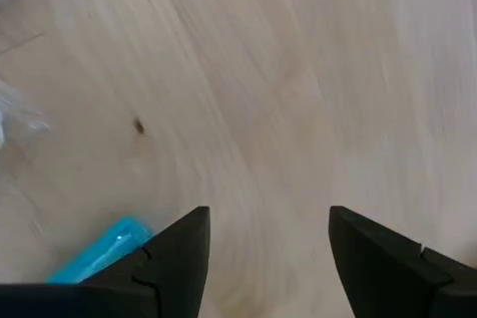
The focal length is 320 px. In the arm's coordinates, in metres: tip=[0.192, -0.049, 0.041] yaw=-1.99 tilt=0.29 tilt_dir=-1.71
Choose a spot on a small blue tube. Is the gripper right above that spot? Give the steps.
Small blue tube: pixel (128, 235)
Going straight down, the gripper lands at: (231, 174)
Offset right in the picture ≈ -0.049 m
Offset up in the picture ≈ -0.023 m
Picture right, in the arm's axes = (cos(yaw), sin(yaw)) = (cos(-1.99), sin(-1.99)) = (-0.407, -0.913)
Picture up, in the arm's axes = (-sin(yaw), cos(yaw)) = (0.913, -0.407)
Move = offset right * picture right + offset up * picture up = -0.049 * (-0.407, -0.913) + (-0.023) * (0.913, -0.407) = (-0.001, 0.054) m
Target = tip + move = (0.192, -0.049) + (-0.001, 0.054) = (0.191, 0.005) m
Length of the move = sqrt((-0.001)^2 + 0.054^2) = 0.054 m
Lined up (within 0.02 m)? 0.054 >= 0.02, so no
